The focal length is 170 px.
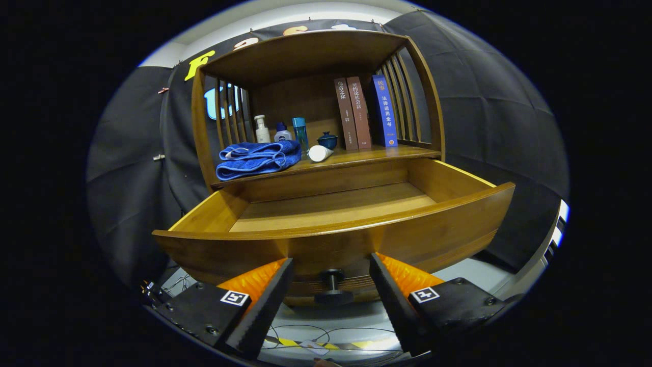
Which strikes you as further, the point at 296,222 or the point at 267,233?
the point at 296,222

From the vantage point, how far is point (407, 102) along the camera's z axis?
0.381m

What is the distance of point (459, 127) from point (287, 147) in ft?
2.758

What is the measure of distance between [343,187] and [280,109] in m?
0.441

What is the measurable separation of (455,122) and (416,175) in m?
0.595

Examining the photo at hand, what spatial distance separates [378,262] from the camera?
0.117 meters

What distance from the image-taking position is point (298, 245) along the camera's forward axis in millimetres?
129

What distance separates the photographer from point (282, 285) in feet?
0.326

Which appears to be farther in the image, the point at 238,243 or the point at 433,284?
the point at 238,243

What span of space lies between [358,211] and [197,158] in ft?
3.800

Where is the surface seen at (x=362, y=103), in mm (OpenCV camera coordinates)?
(99, -298, 427)

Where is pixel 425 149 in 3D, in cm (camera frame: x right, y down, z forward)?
(23.2, -11.5, 34.5)

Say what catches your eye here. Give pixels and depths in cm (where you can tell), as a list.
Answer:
- countertop [387, 151]
- shelf roof [305, 51]
- dark blue lidded cup [326, 139]: 52.2 cm
- wooden drawer [448, 224]: 13.1 cm
- folded blue towel [257, 158]: 32.2 cm
- white pump bottle [262, 129]: 48.5 cm

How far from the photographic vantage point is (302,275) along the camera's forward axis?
145 mm

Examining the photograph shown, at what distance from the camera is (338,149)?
53.1cm

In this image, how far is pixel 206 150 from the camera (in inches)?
11.84

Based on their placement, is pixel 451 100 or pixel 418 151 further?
pixel 451 100

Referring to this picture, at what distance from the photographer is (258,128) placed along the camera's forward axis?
0.483 metres
